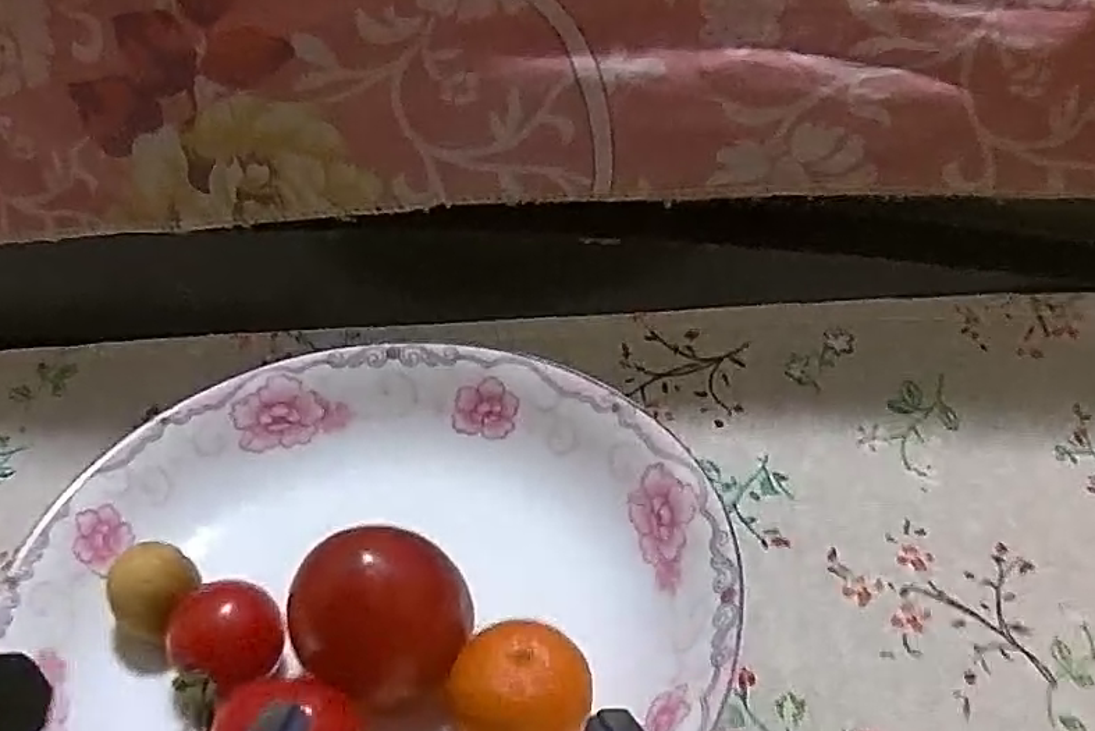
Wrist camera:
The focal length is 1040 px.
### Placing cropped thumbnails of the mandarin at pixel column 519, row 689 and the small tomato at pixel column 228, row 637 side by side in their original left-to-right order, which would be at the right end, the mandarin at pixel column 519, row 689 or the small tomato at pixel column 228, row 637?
the mandarin

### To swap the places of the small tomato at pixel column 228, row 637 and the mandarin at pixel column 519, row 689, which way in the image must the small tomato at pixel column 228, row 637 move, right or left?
right

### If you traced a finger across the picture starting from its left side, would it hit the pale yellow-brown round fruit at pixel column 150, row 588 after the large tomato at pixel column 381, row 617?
no

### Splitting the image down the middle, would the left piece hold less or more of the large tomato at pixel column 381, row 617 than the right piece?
more

